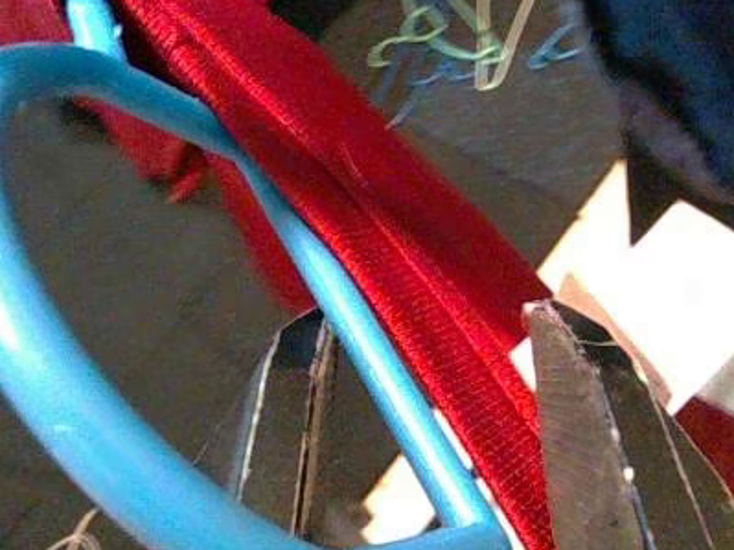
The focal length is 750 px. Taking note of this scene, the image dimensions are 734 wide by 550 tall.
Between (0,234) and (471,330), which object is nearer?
(0,234)

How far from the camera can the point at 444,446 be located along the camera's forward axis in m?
0.106

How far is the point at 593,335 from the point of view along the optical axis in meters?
0.093

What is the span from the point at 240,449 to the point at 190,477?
0.012 meters

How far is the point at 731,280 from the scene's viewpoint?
115 millimetres

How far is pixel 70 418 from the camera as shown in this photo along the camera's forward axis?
0.213 feet

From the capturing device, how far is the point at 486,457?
0.363 ft

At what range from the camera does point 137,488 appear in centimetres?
6.5

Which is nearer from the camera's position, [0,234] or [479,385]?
[0,234]

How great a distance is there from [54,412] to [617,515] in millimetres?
52

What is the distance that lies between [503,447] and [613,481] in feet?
0.115

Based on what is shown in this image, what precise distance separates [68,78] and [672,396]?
0.301ft

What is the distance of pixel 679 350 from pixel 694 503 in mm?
42

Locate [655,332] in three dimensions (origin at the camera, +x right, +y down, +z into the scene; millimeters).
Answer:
(44, 9, 114)

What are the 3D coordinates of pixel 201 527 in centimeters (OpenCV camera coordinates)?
(-1.4, 2.1, 6.6)

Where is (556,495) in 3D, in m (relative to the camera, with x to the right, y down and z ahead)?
(0.022, 0.025, 0.087)

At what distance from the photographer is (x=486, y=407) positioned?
0.112 metres

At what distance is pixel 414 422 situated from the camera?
107 millimetres

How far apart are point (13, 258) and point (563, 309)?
2.57 inches

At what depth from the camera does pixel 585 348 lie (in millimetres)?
90
